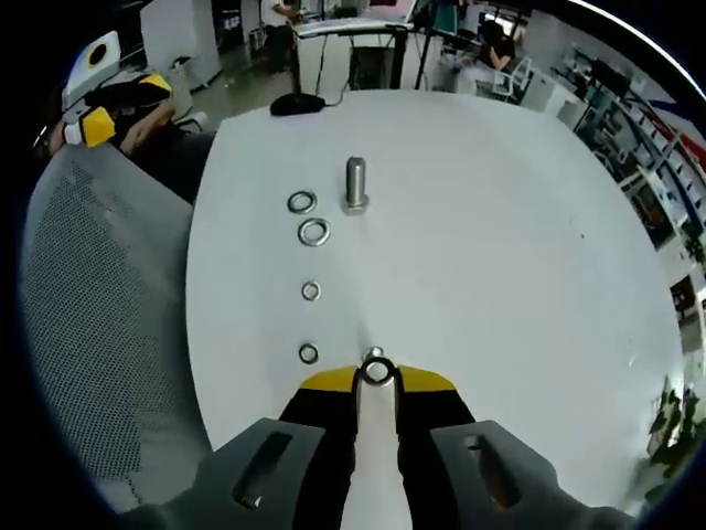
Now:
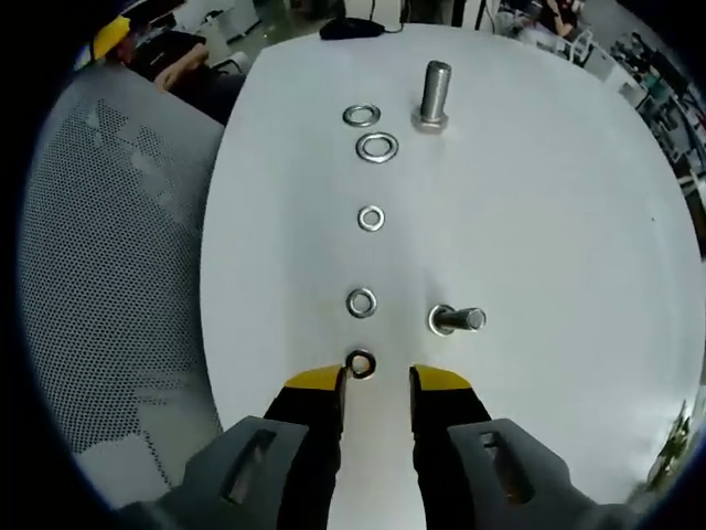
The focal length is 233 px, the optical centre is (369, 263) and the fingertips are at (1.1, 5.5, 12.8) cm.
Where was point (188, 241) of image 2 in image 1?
[171, 308]
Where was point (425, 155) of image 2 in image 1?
[353, 233]
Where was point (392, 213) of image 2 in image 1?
[327, 285]
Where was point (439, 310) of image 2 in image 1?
[368, 354]
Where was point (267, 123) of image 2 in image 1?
[228, 208]
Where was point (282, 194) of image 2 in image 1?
[245, 275]
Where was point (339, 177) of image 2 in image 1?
[284, 260]
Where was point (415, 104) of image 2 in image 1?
[342, 192]
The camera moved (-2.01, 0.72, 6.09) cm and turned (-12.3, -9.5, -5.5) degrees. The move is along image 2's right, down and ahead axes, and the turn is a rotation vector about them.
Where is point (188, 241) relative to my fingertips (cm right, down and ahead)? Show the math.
Same point in image 1: (171, 308)
Lens distortion: too large to triangulate
Estimated depth ≈ 18.2 cm
Right of the camera ≈ -18.3 cm
Down from the camera ≈ -2.3 cm
From the fingertips = (right, down, depth) - fingertips = (-18.3, -2.3, 18.2) - (1.1, 5.5, 12.8) = (-19.4, -7.8, 5.4) cm
Would the fingertips close on that exact spot? no
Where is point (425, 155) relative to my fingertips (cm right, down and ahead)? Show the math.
Same point in image 1: (353, 233)
Lens distortion: too large to triangulate
Estimated depth ≈ 17.5 cm
Right of the camera ≈ 4.6 cm
Down from the camera ≈ -9.0 cm
From the fingertips = (right, down, depth) - fingertips = (4.6, -9.0, 17.5) - (1.1, 5.5, 12.8) = (3.5, -14.5, 4.7) cm
Would the fingertips close on that exact spot? no
